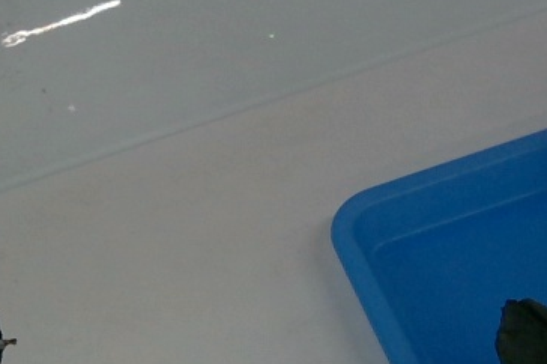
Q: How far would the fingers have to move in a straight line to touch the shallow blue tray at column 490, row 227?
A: Measured at the fingertips, my distance to the shallow blue tray at column 490, row 227 is 31.9cm.
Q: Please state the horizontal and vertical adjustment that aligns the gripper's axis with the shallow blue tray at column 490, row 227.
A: In the gripper's frame, pointing the fingers straight at the shallow blue tray at column 490, row 227 calls for a shift of 16.9cm right and 13.7cm down.
